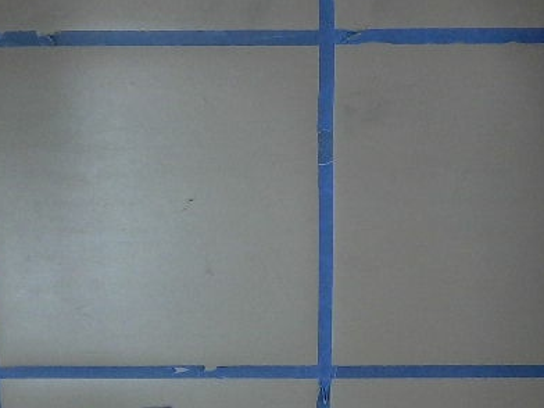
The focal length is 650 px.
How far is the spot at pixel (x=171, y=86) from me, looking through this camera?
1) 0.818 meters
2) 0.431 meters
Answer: 2
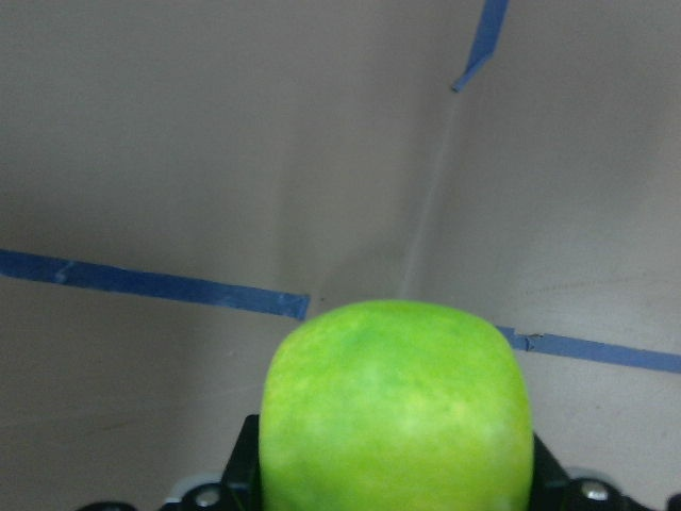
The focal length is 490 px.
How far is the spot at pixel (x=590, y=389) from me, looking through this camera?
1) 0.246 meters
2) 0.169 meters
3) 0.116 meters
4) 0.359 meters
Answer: 1
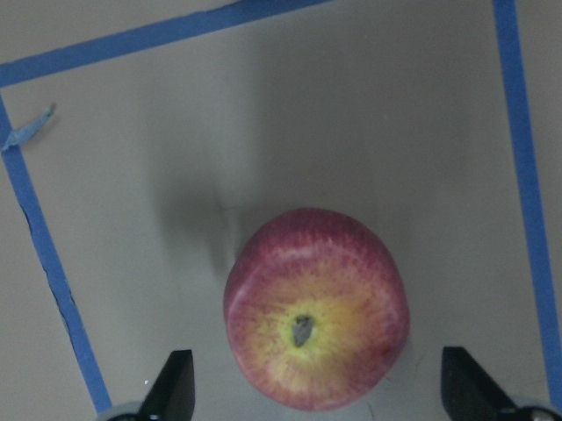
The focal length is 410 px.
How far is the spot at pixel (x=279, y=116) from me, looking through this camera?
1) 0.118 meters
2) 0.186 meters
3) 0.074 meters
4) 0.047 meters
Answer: 2
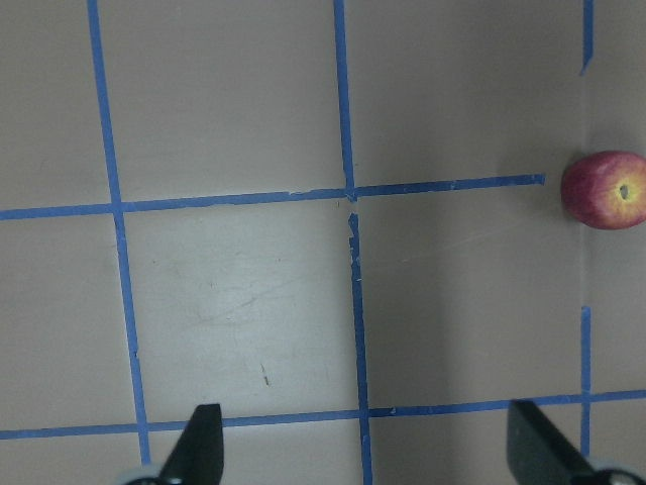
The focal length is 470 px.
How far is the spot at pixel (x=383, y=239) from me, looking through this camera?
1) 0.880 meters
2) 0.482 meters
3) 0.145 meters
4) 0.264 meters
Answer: 2
